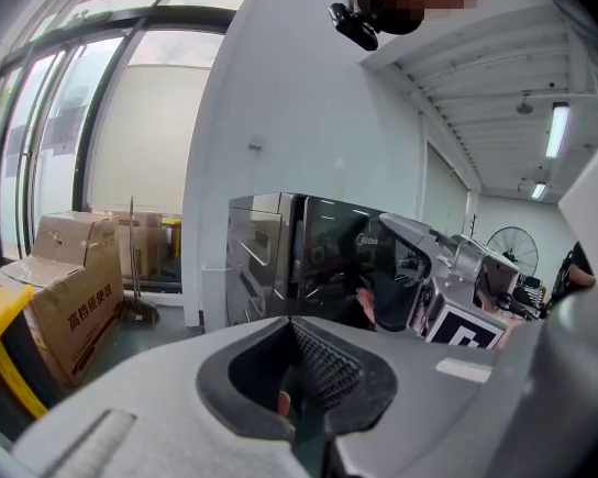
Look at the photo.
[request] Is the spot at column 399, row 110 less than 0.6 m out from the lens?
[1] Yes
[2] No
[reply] 2
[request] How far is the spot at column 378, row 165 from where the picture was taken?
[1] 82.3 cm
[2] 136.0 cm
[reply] 2
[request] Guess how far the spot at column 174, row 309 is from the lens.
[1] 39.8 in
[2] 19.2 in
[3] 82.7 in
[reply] 1
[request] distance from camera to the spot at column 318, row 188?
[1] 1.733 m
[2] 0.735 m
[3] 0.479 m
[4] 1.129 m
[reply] 4
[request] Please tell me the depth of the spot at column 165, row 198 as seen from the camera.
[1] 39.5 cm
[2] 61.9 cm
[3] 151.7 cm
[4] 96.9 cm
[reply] 4
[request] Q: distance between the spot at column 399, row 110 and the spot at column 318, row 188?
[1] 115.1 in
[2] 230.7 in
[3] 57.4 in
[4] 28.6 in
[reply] 3
